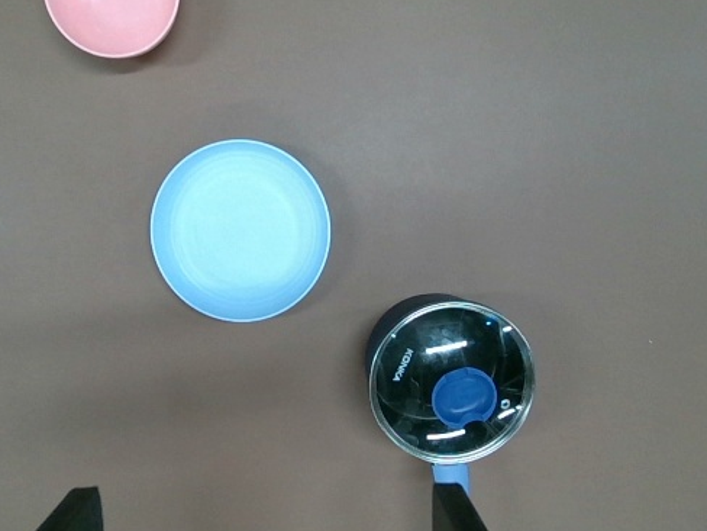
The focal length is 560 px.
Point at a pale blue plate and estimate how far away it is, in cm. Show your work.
Location: (241, 231)
Edge pixels: (240, 140), (240, 321)
Apparent size = 321 - 140 = 181 px
Physical size: about 20.1 cm
Depth = focal length * physical size / apparent size = 560 * 20.1 / 181 = 62.2 cm
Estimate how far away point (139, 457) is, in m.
0.680
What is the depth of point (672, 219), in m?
0.637
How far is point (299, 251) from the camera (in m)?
0.641
